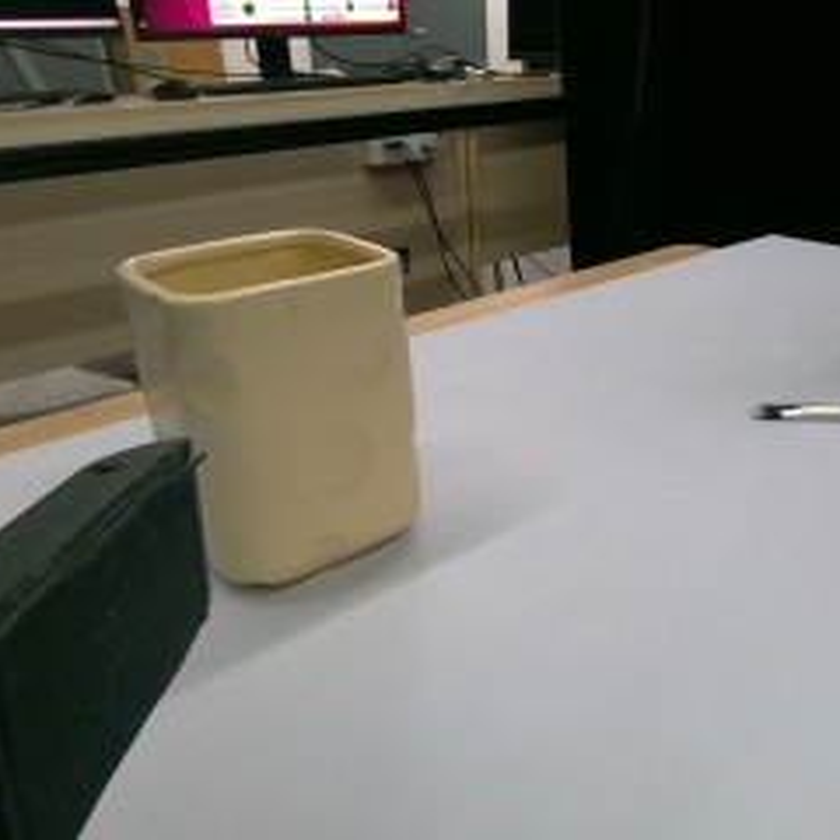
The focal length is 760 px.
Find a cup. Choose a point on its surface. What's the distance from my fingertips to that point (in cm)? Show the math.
Where the fingertips would meet: pixel (545, 470), depth ≈ 11.4 cm
Cup: pixel (264, 309), depth ≈ 22.8 cm
Forward = object depth - fingertip depth = 22.8 - 11.4 = 11.4 cm
Right of the fingertips ≈ -7.5 cm
Down from the fingertips ≈ -4.1 cm
Total distance = √(forward² + right² + down²) = √(11.4² + (-7.5)² + (-4.1)²) = 14.2 cm
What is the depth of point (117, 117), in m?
1.25
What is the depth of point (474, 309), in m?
0.64
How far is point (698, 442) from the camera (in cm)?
36.1
